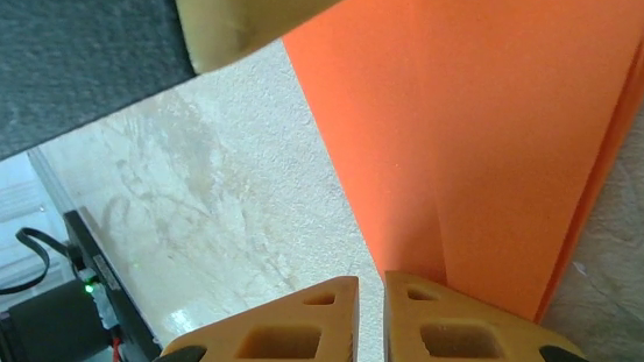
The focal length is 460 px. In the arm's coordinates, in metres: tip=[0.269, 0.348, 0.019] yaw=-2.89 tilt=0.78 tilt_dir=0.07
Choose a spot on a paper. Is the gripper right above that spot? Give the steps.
Paper: pixel (524, 84)
Where the gripper would land: (395, 279)
Gap right in the picture ≈ 0.025 m
Gap up in the picture ≈ 0.047 m
Picture right, in the arm's axes = (cos(yaw), sin(yaw)) = (cos(-2.89), sin(-2.89)) = (-0.969, -0.249)
Picture up, in the arm's axes = (-sin(yaw), cos(yaw)) = (0.249, -0.969)
Move = gap right × picture right + gap up × picture up = 0.025 × (-0.969, -0.249) + 0.047 × (0.249, -0.969) = (-0.013, -0.052) m
New position = tip + move = (0.269, 0.348) + (-0.013, -0.052) = (0.256, 0.296) m
Distance to move = √((-0.013)² + (-0.052)²) = 0.054 m
Lined up (within 0.02 m)? 0.054 ≥ 0.02, so no
